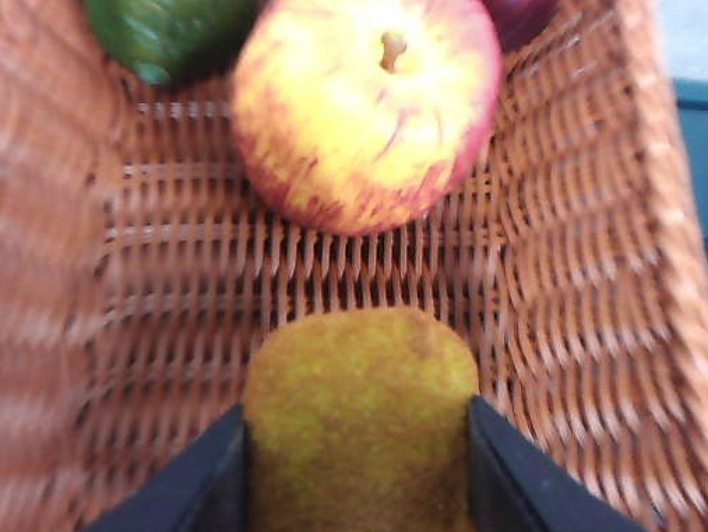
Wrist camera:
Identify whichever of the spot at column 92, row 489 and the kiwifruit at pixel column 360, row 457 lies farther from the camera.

the spot at column 92, row 489

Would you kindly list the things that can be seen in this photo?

Apple, brownish-olive fruit, green item, dark red item, basket, gripper fingers

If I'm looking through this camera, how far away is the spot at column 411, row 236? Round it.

22 cm

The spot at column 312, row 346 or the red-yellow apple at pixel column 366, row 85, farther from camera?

the red-yellow apple at pixel column 366, row 85

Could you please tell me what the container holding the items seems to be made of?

It seems to be made of woven wicker or a similar wicker-like material.

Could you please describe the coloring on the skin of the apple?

Yellow with red streaks and blush

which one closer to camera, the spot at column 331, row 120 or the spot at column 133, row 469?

the spot at column 331, row 120

